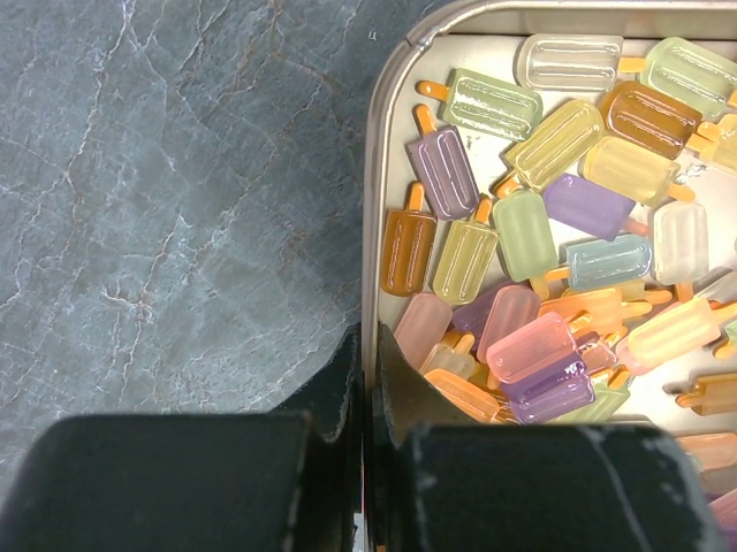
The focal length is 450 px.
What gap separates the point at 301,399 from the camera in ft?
0.28

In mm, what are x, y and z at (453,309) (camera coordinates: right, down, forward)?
(26, 11, 152)

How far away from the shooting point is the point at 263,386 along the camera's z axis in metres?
0.20

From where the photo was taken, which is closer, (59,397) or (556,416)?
(556,416)

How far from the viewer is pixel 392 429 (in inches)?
2.74

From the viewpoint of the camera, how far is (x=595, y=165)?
0.446ft

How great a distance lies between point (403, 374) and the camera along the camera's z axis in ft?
0.33

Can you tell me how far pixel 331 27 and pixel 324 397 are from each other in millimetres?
119

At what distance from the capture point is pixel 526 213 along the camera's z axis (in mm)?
140

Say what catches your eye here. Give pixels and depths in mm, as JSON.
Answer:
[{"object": "candies", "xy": [540, 229], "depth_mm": 142}]

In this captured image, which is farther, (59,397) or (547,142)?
(59,397)

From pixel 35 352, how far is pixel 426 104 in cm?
19.6

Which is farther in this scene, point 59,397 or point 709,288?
point 59,397

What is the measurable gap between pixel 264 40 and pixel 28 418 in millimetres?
202

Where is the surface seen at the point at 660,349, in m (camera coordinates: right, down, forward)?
(0.099, 0.025, 0.156)

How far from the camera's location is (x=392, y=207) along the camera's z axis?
5.73 inches

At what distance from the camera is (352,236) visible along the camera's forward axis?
171mm

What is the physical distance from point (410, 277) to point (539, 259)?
42 mm
